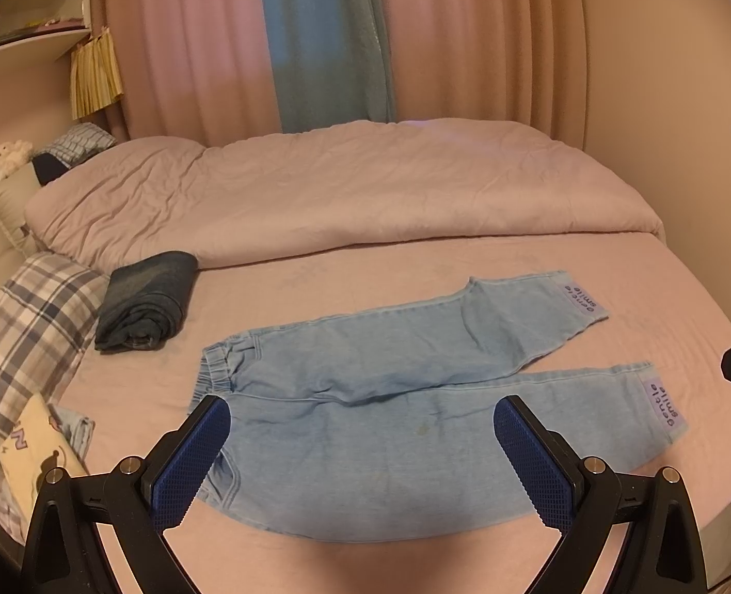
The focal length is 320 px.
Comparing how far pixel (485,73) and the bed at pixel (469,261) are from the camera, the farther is pixel (485,73).
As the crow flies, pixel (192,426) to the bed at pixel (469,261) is 55.6 centimetres.
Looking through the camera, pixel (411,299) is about 51.3 centimetres away.
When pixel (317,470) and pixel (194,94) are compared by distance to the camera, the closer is pixel (317,470).
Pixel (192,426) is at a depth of 8.3 centimetres.
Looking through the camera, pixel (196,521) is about 26.2 centimetres away.
